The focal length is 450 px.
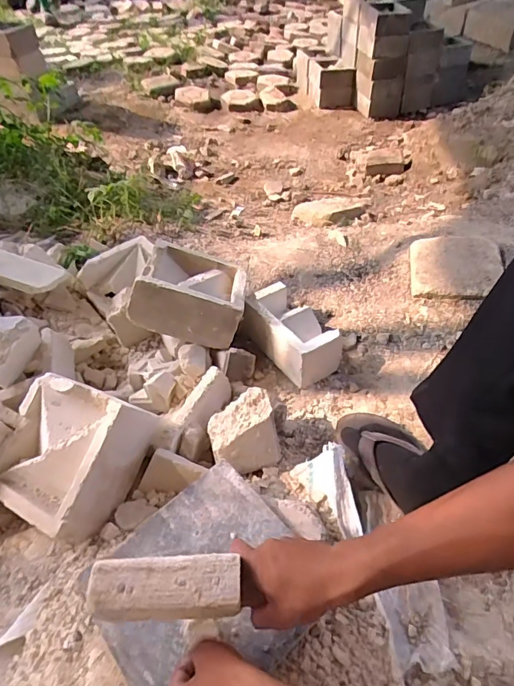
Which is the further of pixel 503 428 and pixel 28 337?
pixel 28 337

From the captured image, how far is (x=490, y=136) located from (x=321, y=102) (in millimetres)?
1190

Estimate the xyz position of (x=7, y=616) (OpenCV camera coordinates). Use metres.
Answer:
(-0.331, 0.365, 0.644)

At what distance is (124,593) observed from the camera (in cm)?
44.1

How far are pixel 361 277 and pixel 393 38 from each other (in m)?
1.969

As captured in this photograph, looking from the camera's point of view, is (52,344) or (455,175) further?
(455,175)

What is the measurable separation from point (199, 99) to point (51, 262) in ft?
5.980

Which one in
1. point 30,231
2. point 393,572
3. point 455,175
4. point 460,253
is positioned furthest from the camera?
point 455,175

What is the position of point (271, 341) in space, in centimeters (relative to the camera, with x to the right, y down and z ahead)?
(3.0, -0.5, 88.4)

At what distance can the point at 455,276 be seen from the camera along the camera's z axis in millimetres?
983

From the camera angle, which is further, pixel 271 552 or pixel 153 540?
pixel 153 540

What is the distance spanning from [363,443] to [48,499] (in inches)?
19.36

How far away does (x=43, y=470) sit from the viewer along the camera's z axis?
72.5cm

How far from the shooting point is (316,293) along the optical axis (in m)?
1.050

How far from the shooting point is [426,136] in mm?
1929

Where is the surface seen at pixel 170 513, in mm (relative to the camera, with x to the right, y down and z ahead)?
(-119, 238, 654)

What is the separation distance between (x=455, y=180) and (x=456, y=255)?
894 millimetres

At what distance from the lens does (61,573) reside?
26.13 inches

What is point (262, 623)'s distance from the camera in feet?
1.553

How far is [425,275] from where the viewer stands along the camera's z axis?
0.997 meters

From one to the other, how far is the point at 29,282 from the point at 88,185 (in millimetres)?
557

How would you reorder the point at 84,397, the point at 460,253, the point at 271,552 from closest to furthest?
the point at 271,552, the point at 84,397, the point at 460,253

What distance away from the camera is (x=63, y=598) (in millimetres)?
627
